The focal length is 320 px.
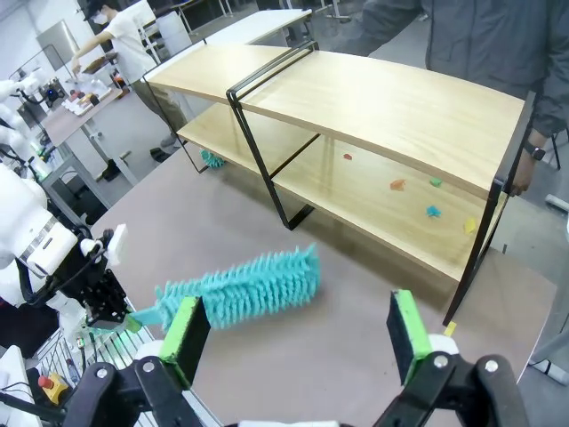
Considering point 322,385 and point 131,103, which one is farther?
point 131,103

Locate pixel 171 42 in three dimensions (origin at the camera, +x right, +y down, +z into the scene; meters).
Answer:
(-1.582, -2.462, 3.796)

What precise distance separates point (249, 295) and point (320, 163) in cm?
28.4

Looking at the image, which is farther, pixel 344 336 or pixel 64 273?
pixel 344 336

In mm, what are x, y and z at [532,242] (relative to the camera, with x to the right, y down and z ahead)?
(1309, 120, 1347)

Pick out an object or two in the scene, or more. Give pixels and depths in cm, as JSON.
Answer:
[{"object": "shelves", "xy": [382, 107], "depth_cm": 38.0}]

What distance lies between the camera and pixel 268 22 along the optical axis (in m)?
1.790

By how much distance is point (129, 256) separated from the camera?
830 mm

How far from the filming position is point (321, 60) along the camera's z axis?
0.511 metres

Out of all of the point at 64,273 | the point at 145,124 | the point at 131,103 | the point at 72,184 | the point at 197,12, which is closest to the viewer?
the point at 64,273

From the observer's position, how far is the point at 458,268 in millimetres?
406

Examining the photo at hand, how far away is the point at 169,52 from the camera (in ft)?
13.196

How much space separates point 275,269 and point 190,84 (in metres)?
0.412

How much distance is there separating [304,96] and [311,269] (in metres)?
0.278

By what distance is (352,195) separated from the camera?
21.34 inches

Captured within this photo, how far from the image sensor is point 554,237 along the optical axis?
1.306 m

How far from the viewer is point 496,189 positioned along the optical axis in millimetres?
253

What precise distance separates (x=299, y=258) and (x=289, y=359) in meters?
0.190
